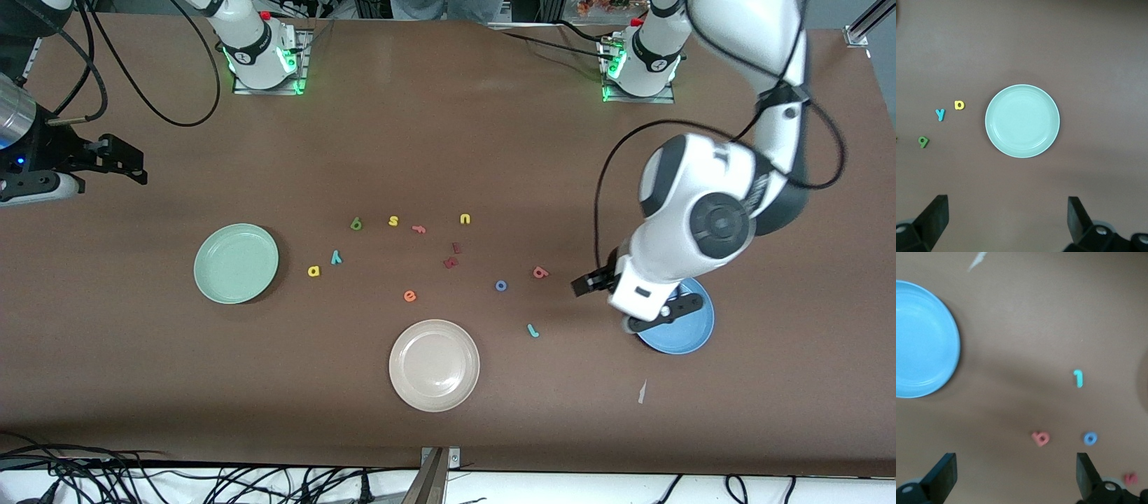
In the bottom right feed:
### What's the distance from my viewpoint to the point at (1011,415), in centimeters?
I'd say 39.9 centimeters.

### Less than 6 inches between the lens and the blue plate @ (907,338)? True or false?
False

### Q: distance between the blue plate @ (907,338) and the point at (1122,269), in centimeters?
That's roughly 40.0 centimeters.

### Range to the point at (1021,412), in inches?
I'd estimate 15.7 inches.

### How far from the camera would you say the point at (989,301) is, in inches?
The camera is 14.3 inches from the point at (989,301).

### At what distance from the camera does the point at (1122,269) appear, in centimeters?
Maybe 34.6 centimeters.

